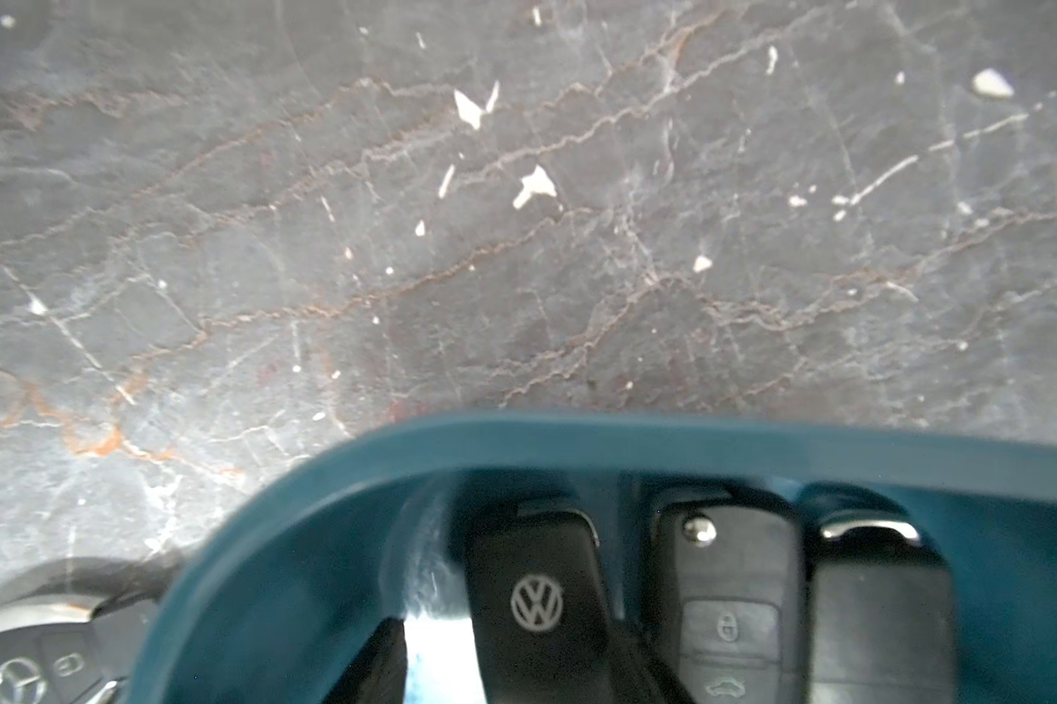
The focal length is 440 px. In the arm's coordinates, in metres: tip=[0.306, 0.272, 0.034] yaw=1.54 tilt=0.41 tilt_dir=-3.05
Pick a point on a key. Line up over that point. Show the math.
Key: at (539, 605)
Spot straight below the gripper: (516, 628)
Gap right in the picture ≈ 0.006 m
Gap up in the picture ≈ 0.005 m
Picture right, in the arm's axes = (cos(yaw), sin(yaw)) = (cos(1.54), sin(1.54)) = (0.031, 1.000)
Picture up, in the arm's axes = (-sin(yaw), cos(yaw)) = (-1.000, 0.031)
Move = gap right · picture right + gap up · picture up = 0.006 · (0.031, 1.000) + 0.005 · (-1.000, 0.031) = (-0.005, 0.006) m
Target = tip + move = (0.306, 0.272) + (-0.005, 0.006) = (0.301, 0.278) m
Length of the move = √((-0.005)² + 0.006²) = 0.008 m
Lined up before the move (within 0.02 m)? 0.008 < 0.02, so yes
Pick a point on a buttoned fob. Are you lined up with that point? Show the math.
Buttoned fob: at (730, 625)
Spot straight below the gripper: (516, 628)
Gap right in the picture ≈ 0.048 m
Gap up in the picture ≈ 0.001 m
Picture right, in the arm's axes = (cos(yaw), sin(yaw)) = (cos(1.54), sin(1.54)) = (0.031, 1.000)
Picture up, in the arm's axes = (-sin(yaw), cos(yaw)) = (-1.000, 0.031)
Move = gap right · picture right + gap up · picture up = 0.048 · (0.031, 1.000) + 0.001 · (-1.000, 0.031) = (0.000, 0.048) m
Target = tip + move = (0.306, 0.272) + (0.000, 0.048) = (0.306, 0.320) m
Length of the move = √(0.000² + 0.048²) = 0.048 m
Lined up (within 0.02 m)? 0.048 ≥ 0.02, so no
